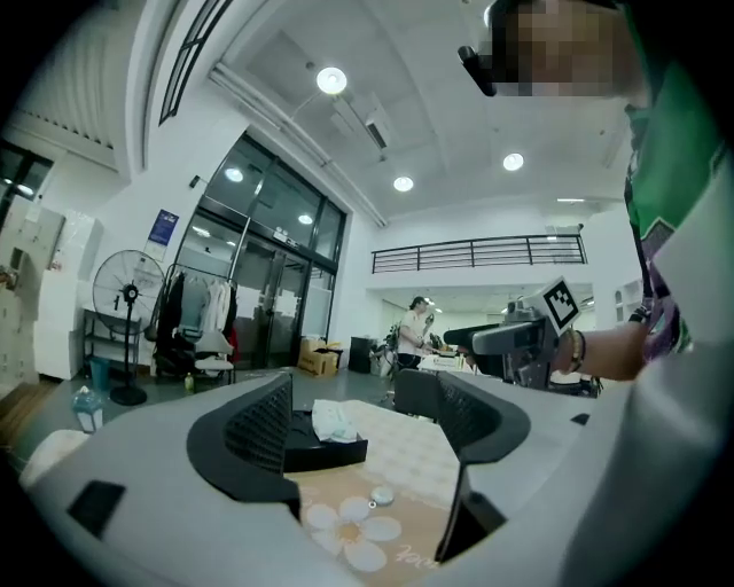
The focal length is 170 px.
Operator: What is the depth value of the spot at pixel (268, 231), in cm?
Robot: Approximately 315.5 cm
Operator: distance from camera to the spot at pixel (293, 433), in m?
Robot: Approximately 0.368 m
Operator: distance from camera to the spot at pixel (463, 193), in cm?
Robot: Approximately 507.8 cm
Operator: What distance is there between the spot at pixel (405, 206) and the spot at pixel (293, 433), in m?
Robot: Approximately 7.128 m
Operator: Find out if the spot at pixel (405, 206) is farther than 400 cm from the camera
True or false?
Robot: True
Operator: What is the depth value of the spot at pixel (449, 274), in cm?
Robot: Approximately 477.5 cm
